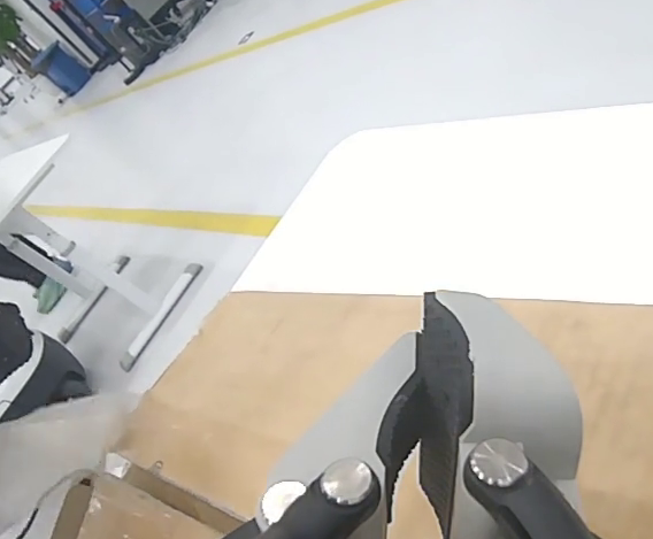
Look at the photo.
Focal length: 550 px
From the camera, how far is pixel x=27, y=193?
approx. 190 cm

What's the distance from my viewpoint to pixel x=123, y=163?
approx. 385 cm

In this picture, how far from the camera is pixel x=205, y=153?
approx. 305 cm

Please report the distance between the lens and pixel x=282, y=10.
approx. 388 cm

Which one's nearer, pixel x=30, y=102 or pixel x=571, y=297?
pixel x=571, y=297

